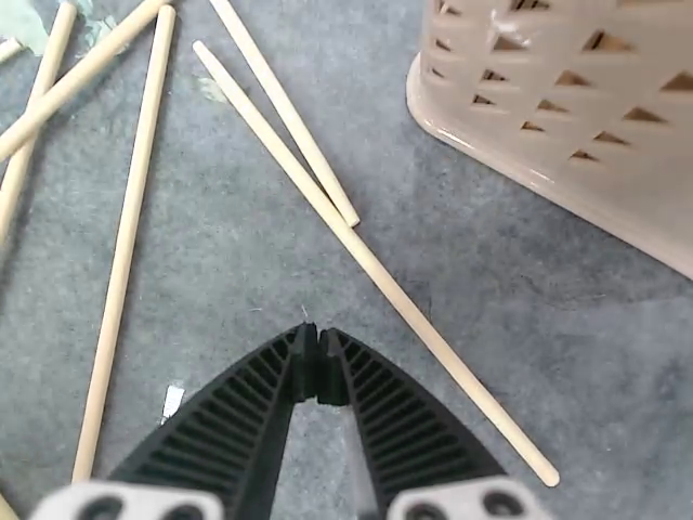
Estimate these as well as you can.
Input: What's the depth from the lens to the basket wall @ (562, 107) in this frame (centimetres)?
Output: Along the camera's viewing axis, the basket wall @ (562, 107) is 11.6 cm out.
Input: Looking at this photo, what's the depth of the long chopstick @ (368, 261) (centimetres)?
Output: The long chopstick @ (368, 261) has a depth from the camera of 16.9 cm.
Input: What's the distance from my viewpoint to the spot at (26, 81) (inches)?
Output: Relative to the camera, the spot at (26, 81) sits at a depth of 7.4 in.
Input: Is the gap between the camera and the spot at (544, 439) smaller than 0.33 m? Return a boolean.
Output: true
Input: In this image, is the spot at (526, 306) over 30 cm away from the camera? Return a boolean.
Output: false
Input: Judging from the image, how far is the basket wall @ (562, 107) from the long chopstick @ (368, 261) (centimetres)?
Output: The Euclidean distance from the basket wall @ (562, 107) to the long chopstick @ (368, 261) measures 7.8 cm.
